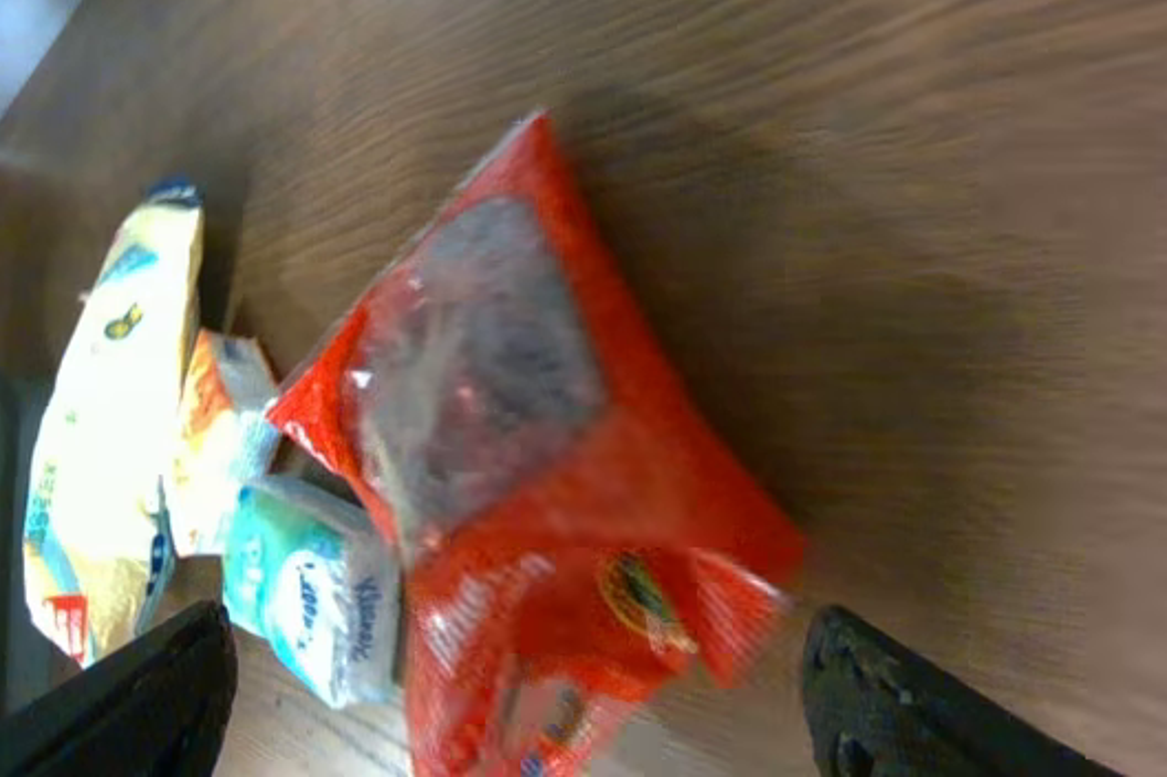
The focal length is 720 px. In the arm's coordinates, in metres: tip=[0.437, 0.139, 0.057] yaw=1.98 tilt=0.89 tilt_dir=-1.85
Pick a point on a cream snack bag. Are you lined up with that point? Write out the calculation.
Cream snack bag: pixel (223, 449)
Spot straight below the gripper: (663, 597)
Gap right in the image: about -0.181 m
Gap up in the image: about 0.023 m
Image right, in the arm's axes = (cos(yaw), sin(yaw)) = (cos(1.98), sin(1.98)) = (-0.398, 0.917)
Image up, in the arm's axes = (-sin(yaw), cos(yaw)) = (-0.917, -0.398)
Move = gap right * image right + gap up * image up = -0.181 * (-0.398, 0.917) + 0.023 * (-0.917, -0.398) = (0.051, -0.175) m
Goal = tip + move = (0.437, 0.139) + (0.051, -0.175) = (0.488, -0.036) m
Length of the move = sqrt(0.051^2 + (-0.175)^2) = 0.182 m
Lined up (within 0.02 m)? 0.182 >= 0.02, so no
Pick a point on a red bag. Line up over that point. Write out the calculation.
Red bag: pixel (592, 535)
Spot straight below the gripper: (663, 597)
Gap right in the image: about -0.002 m
Gap up in the image: about 0.012 m
Image right, in the arm's axes = (cos(yaw), sin(yaw)) = (cos(1.98), sin(1.98)) = (-0.398, 0.917)
Image up, in the arm's axes = (-sin(yaw), cos(yaw)) = (-0.917, -0.398)
Move = gap right * image right + gap up * image up = -0.002 * (-0.398, 0.917) + 0.012 * (-0.917, -0.398) = (-0.010, -0.007) m
Goal = tip + move = (0.437, 0.139) + (-0.010, -0.007) = (0.427, 0.132) m
Length of the move = sqrt((-0.010)^2 + (-0.007)^2) = 0.012 m
Lined up to begin with (within 0.02 m)? 0.012 < 0.02, so yes
